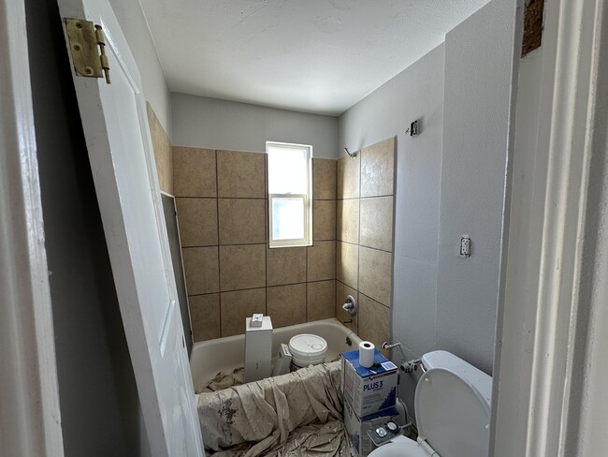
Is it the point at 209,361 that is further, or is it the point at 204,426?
the point at 209,361

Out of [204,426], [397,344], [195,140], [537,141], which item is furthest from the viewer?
[195,140]

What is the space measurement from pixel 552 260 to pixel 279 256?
211cm

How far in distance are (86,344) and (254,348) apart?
58.9 inches

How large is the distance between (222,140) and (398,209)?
1498 millimetres

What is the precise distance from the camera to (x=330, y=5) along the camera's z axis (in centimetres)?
114

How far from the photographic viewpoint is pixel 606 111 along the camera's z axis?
327 millimetres

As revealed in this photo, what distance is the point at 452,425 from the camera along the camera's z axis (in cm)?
109

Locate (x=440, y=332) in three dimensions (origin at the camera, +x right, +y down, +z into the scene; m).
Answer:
(0.73, 0.56, 1.38)

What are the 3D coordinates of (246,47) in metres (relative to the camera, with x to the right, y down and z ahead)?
(-0.32, -1.01, 1.45)

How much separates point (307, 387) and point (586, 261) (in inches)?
64.5

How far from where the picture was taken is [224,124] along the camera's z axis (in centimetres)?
213

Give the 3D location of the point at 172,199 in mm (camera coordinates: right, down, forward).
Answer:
(-944, -212, 1857)

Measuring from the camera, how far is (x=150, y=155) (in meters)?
0.96

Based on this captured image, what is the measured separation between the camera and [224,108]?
2125 millimetres

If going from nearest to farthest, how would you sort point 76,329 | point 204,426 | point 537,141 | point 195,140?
point 537,141
point 76,329
point 204,426
point 195,140

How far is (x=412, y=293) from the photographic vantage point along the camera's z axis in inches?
63.8

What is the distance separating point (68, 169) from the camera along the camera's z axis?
1.75ft

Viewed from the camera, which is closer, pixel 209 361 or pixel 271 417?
pixel 271 417

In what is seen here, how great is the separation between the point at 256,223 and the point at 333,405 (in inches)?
57.8

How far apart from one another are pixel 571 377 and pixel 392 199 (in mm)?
1492

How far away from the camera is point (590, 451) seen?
13.8 inches
